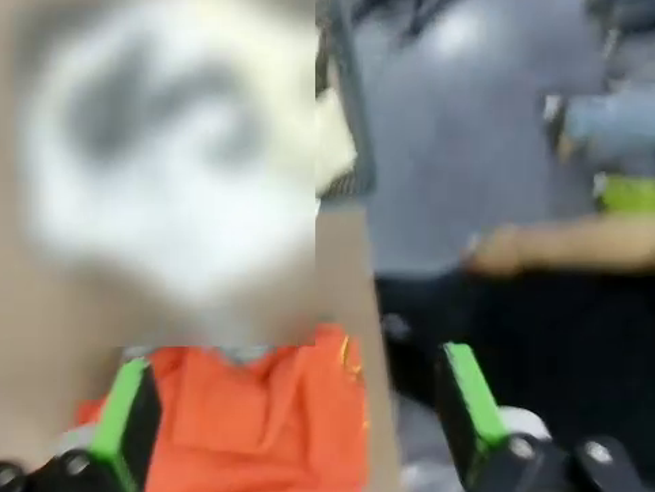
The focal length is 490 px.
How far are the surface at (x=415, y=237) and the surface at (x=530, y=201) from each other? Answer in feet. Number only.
2.0
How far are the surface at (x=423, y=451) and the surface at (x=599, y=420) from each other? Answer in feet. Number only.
4.1
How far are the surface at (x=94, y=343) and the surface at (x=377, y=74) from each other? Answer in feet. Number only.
4.6
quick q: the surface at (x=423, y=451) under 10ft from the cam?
yep
